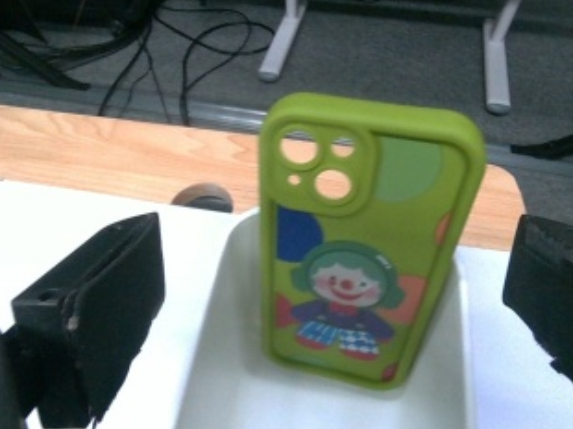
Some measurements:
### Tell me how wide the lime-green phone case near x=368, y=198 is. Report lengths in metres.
about 0.074 m

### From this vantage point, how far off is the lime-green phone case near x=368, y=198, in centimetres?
about 14.5 cm

